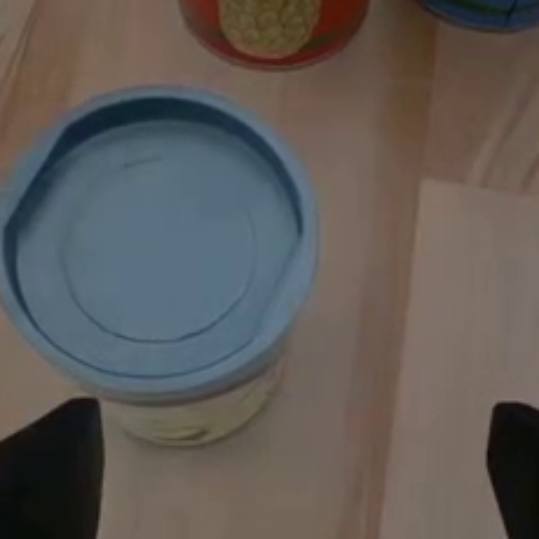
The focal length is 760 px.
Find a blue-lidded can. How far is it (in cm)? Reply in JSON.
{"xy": [155, 235], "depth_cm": 15.9}
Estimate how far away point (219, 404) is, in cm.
16.6
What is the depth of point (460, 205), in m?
0.243
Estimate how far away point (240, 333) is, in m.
0.149
